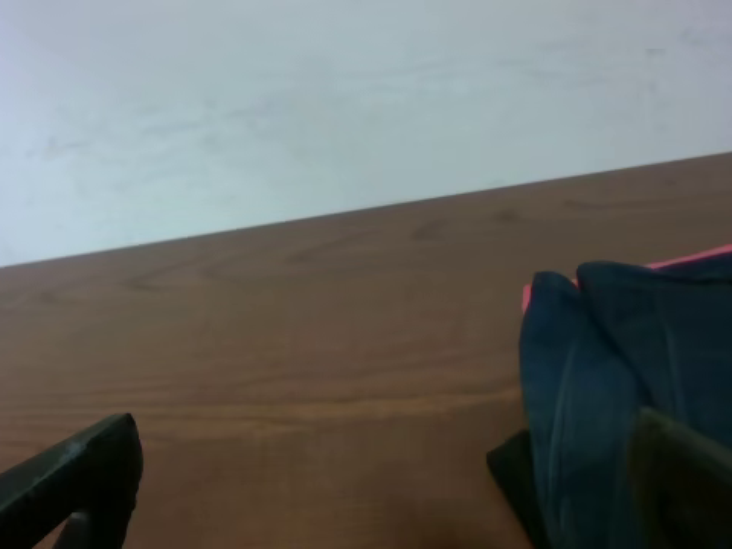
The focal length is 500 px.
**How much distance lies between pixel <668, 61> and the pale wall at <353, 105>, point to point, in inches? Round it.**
Approx. 14 inches.

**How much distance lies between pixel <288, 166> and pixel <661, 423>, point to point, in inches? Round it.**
Approx. 22 inches.

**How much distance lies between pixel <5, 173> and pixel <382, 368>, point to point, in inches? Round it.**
Approx. 22 inches.

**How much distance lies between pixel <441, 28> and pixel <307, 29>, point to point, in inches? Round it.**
Approx. 6 inches.

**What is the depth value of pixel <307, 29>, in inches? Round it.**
Approx. 21 inches.

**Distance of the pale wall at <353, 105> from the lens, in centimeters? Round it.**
Approx. 56 centimeters.

